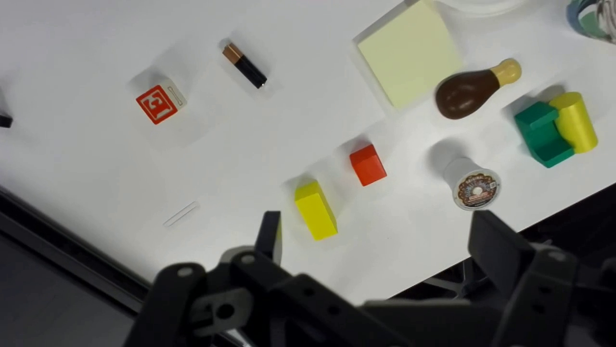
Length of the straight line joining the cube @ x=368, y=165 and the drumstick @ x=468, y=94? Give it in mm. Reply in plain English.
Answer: It comes to 121 mm.
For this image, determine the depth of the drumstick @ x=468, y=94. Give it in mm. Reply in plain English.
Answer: The drumstick @ x=468, y=94 sits about 351 mm away.
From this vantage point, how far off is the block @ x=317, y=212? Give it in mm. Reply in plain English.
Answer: The depth is 398 mm.
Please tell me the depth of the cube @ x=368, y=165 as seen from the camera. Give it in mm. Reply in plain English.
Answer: Depth: 369 mm.
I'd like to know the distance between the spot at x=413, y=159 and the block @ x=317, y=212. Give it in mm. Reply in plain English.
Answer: Close to 123 mm.
